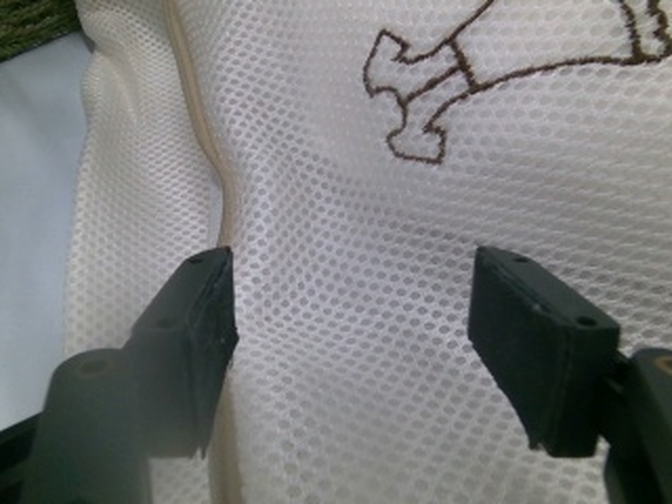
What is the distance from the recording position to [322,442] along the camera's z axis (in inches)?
5.34

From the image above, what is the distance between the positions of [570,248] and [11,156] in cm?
24.6

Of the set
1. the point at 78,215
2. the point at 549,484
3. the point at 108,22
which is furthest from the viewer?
the point at 108,22

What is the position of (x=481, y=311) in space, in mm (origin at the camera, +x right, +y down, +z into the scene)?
(28, 12, 91)

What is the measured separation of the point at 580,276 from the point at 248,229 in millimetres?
106

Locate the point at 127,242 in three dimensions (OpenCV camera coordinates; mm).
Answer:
(-88, -4, 186)

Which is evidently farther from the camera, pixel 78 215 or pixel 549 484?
pixel 78 215

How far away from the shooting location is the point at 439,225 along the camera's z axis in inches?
4.65

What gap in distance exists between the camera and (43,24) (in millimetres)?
256

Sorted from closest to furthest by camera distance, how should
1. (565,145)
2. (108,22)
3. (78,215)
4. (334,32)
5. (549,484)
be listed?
(549,484)
(565,145)
(334,32)
(78,215)
(108,22)

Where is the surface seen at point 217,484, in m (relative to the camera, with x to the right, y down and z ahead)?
(-0.036, 0.069, 0.134)

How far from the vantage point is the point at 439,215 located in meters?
0.12

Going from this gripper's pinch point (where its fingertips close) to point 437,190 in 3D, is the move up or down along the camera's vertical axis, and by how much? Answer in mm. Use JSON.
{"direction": "up", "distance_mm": 23}

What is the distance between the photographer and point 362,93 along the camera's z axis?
5.83 inches

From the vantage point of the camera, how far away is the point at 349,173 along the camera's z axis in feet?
0.50

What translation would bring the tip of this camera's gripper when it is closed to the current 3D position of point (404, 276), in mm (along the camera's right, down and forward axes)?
(16, 0, 14)

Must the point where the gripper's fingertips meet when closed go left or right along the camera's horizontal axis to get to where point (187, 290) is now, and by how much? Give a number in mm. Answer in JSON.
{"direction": "left", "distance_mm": 29}

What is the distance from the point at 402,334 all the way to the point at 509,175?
0.163 feet

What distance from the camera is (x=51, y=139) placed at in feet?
0.73

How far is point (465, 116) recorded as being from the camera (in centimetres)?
13.3

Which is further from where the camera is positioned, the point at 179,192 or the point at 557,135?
the point at 179,192

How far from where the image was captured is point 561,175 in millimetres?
107

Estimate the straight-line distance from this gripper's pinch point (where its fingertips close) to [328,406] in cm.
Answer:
4.2

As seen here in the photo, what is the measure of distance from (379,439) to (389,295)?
39 mm

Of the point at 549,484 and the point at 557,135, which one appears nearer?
the point at 549,484

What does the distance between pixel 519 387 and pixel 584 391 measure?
0.01 metres

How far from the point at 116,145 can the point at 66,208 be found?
38 mm
